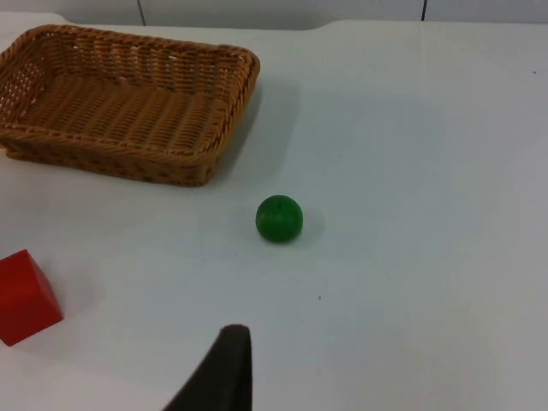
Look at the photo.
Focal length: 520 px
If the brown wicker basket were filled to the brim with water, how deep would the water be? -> Approx. 0.05 m
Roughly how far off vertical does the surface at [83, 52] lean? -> Approx. 19°
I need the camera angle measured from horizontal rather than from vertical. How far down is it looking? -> Approx. 48°
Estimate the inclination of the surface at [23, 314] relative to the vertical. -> Approx. 4°
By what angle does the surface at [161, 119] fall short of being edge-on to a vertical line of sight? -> Approx. 89°
